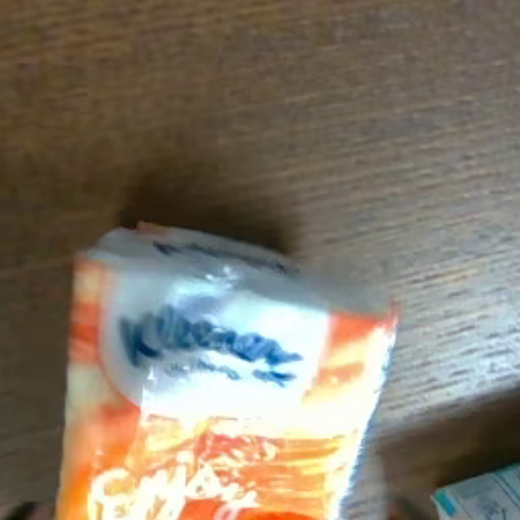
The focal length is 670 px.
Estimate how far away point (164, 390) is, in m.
0.110
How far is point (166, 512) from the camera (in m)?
0.118
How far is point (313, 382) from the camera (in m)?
0.113
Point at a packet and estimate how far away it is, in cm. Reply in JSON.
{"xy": [229, 351], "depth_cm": 10.8}
